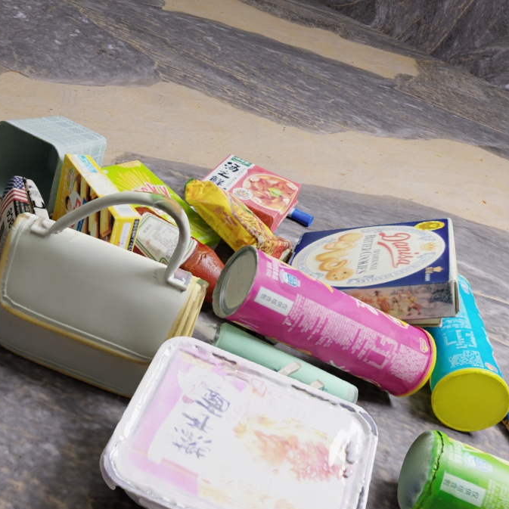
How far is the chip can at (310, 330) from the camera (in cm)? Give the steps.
Edges: (219, 275), (432, 369)
Actual size across the view ~ 21.5 cm
Size in pixels = sqrt((432 - 219)**2 + (369 - 275)**2) = 233 px
Focal length ~ 690 px
Distance from the camera = focal length * actual size / size in pixels = 690 * 21.5 / 233 = 63.7 cm
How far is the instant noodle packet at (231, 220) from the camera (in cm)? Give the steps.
Edges: (188, 181), (284, 261)
Actual size across the view ~ 15.0 cm
Size in pixels = sqrt((284 - 188)**2 + (261 - 181)**2) = 125 px
Distance from the camera = focal length * actual size / size in pixels = 690 * 15.0 / 125 = 82.8 cm
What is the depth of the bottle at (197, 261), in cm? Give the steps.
Edges: (139, 222), (221, 329)
Actual size across the view ~ 14.0 cm
Size in pixels = sqrt((221 - 139)**2 + (329 - 222)**2) = 135 px
Distance from the camera = focal length * actual size / size in pixels = 690 * 14.0 / 135 = 71.6 cm
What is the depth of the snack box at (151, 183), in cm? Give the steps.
Edges: (114, 164), (213, 248)
Actual size across the view ~ 15.4 cm
Size in pixels = sqrt((213 - 114)**2 + (248 - 164)**2) = 130 px
Distance from the camera = focal length * actual size / size in pixels = 690 * 15.4 / 130 = 81.7 cm
